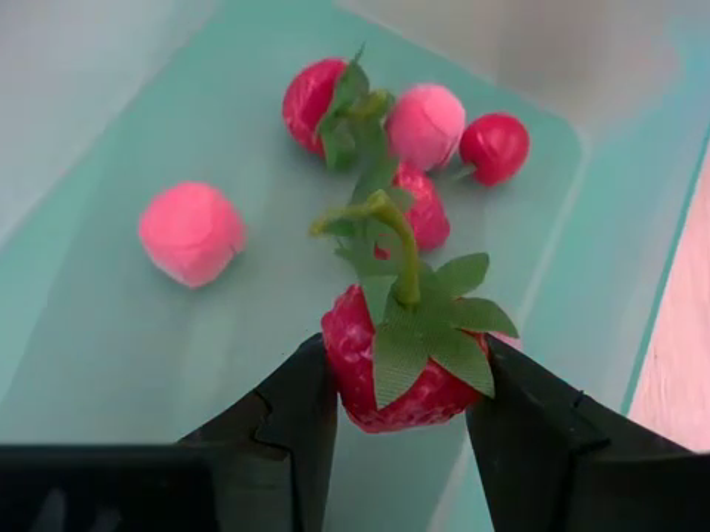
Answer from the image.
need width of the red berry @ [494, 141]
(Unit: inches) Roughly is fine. 1 in
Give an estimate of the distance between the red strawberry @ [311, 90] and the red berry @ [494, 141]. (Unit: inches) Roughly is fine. It's about 3 in.
